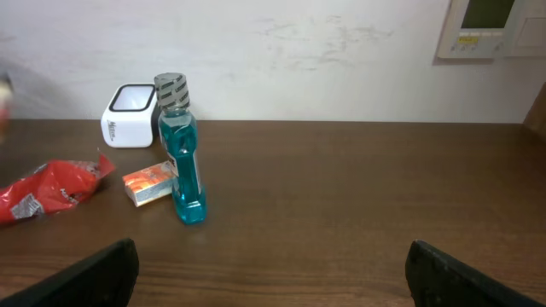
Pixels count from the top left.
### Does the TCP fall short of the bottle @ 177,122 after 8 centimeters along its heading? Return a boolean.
True

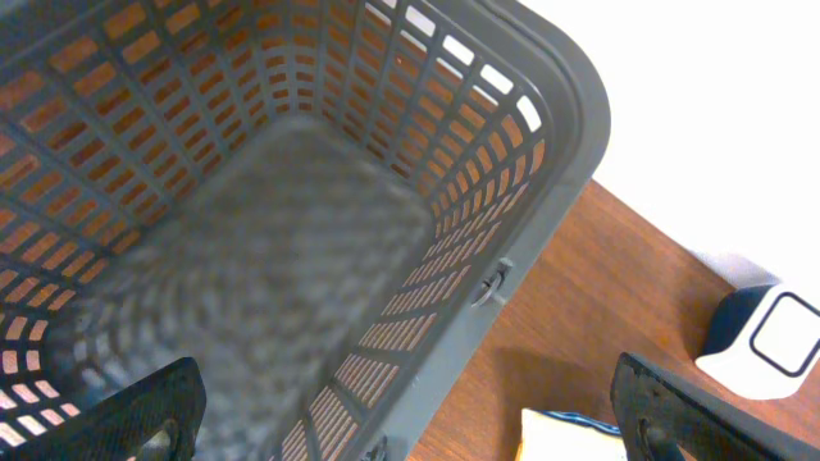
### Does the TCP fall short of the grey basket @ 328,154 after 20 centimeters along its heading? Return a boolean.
True

